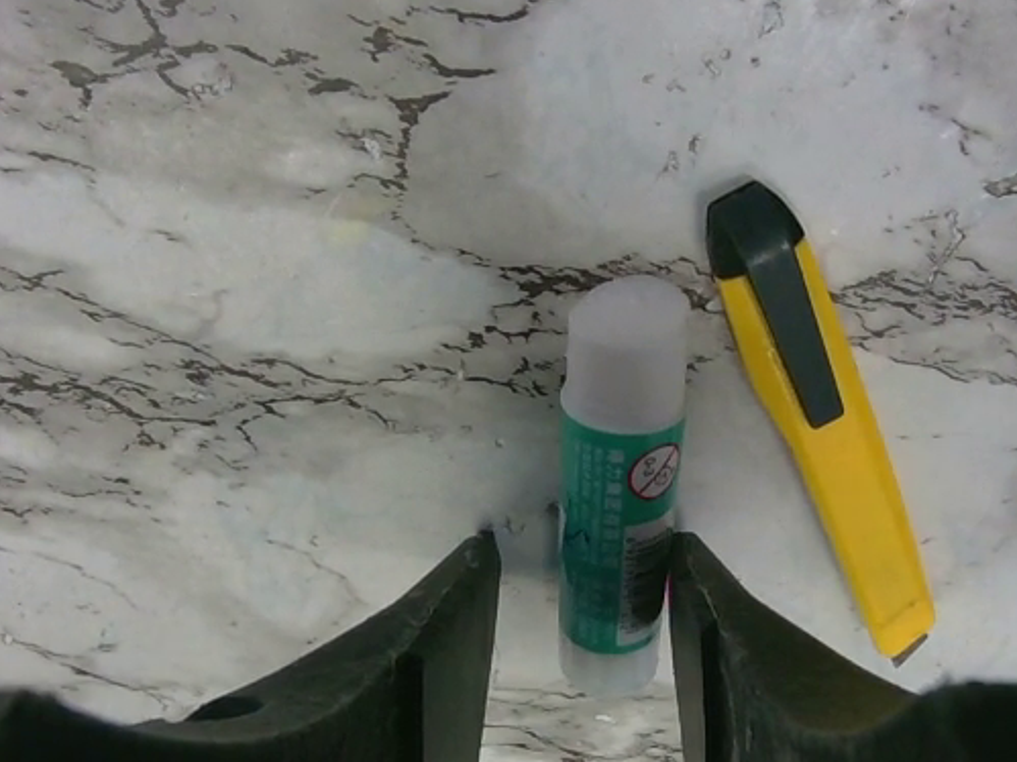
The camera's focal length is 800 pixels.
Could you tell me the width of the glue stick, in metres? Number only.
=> 0.018
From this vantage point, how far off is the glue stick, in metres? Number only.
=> 0.115
